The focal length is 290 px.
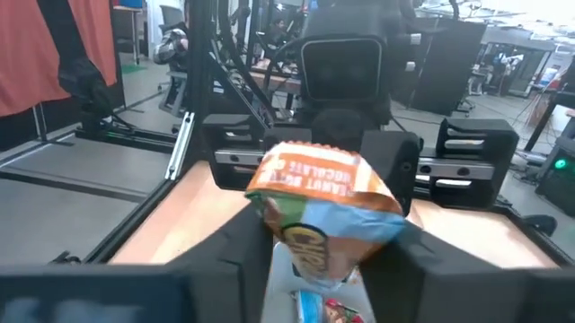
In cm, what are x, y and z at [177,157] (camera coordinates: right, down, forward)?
(-22.6, -0.8, 59.6)

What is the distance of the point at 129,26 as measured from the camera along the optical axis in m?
4.405

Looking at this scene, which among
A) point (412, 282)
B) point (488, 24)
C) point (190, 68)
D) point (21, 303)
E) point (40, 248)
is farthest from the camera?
point (488, 24)

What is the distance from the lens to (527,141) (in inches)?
155.84

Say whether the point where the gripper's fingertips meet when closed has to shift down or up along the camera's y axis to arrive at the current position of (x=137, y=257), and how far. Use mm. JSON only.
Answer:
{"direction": "down", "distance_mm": 108}

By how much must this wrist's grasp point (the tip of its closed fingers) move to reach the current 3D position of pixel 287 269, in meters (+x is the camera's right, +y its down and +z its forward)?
(-0.011, 0.108, 0.231)

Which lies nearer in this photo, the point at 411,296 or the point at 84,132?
the point at 411,296

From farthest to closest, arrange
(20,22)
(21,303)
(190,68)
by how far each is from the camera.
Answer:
(20,22), (190,68), (21,303)

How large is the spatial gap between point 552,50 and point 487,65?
2.641 ft

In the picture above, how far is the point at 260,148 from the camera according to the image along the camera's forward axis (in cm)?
20.3

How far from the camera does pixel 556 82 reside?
3523mm

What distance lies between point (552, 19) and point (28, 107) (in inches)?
246.08

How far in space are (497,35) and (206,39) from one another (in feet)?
18.055

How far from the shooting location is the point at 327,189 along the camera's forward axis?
0.223ft

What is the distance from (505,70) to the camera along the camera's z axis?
4595mm

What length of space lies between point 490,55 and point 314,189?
582.7 centimetres

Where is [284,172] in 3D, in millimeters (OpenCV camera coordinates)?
(-1, 3, 71)

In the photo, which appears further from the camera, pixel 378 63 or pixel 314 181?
pixel 378 63

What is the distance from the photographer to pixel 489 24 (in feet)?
14.818

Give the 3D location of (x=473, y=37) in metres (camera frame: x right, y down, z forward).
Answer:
(2.896, -1.951, 4.539)

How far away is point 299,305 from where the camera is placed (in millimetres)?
334

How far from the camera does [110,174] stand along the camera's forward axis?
2010mm

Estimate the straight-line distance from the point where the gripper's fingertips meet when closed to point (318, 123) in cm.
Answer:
8.2

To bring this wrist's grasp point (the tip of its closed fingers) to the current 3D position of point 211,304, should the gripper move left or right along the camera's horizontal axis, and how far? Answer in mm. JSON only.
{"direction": "left", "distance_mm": 21}

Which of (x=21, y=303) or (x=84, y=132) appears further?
(x=84, y=132)

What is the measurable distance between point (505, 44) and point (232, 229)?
19.328 ft

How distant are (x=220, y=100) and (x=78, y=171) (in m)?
1.854
